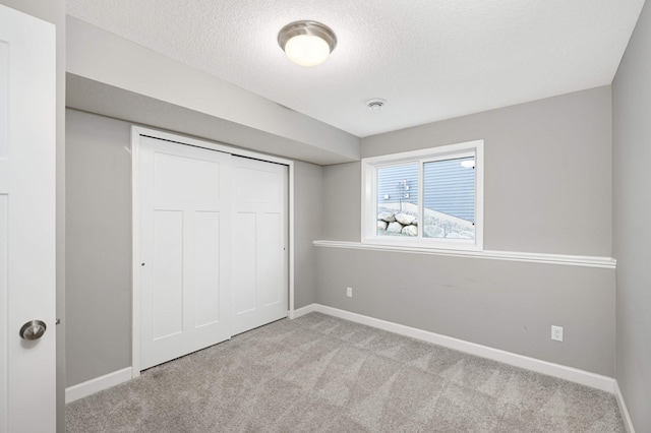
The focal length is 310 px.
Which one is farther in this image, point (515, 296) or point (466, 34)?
point (515, 296)

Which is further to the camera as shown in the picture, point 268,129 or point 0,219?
point 268,129

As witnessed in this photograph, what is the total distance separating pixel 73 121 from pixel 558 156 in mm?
3732

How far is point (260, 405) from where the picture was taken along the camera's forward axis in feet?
6.89

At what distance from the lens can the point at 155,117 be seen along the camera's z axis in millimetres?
2330

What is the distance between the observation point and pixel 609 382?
7.43ft

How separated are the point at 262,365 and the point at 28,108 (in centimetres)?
235

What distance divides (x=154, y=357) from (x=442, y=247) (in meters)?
2.88

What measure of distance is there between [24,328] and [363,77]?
2276 mm

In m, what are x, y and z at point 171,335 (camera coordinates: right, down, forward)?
(-1.38, 1.07, 2.73)

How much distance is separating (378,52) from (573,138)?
181cm

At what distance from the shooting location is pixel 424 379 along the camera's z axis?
2439mm

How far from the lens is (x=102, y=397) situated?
2.17m

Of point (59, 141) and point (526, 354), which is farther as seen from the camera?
point (526, 354)

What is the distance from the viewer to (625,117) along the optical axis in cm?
194

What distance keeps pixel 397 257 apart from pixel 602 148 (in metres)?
1.99

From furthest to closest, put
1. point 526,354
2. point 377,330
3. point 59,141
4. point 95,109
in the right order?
point 377,330 > point 526,354 > point 95,109 > point 59,141

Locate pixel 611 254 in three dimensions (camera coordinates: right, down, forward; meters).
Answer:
(2.17, 0.29, 2.31)

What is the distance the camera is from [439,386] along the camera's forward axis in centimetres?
234

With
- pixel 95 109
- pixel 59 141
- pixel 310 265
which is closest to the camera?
pixel 59 141

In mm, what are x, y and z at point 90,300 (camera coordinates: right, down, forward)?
(-1729, 616, 2242)

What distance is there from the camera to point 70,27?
163 centimetres

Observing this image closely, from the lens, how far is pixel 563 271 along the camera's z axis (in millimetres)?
2459
